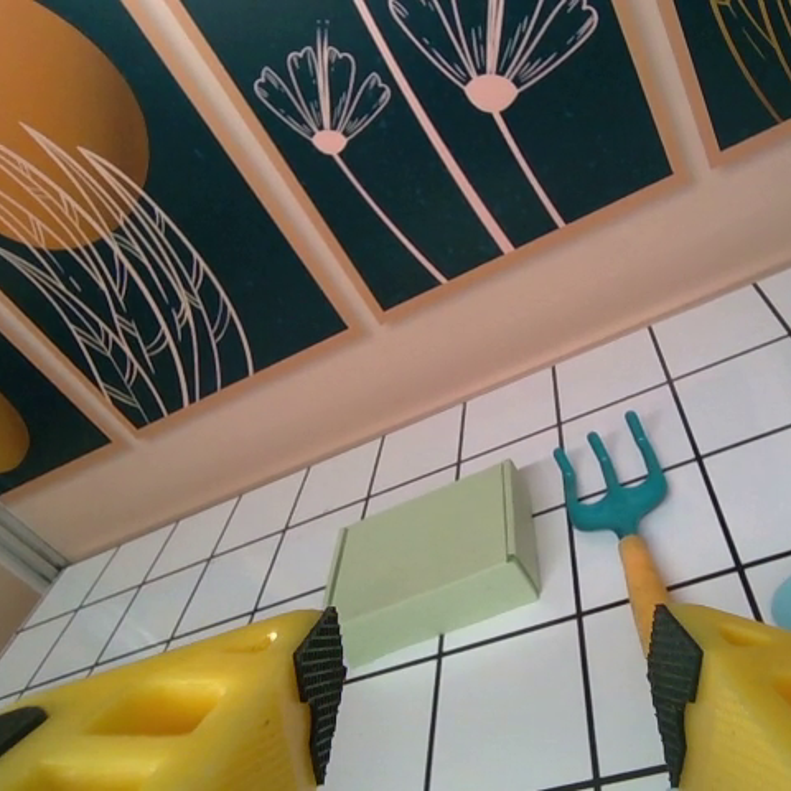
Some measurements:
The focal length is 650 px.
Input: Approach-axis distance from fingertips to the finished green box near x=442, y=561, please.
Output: I'd say 11.0 in.
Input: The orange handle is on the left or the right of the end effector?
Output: For the orange handle, it's right.
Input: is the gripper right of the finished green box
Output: Yes.
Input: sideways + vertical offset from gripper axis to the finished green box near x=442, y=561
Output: Go 1.1 in to the left and 8.7 in down.
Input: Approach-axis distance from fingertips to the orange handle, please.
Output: 8.8 in or so.
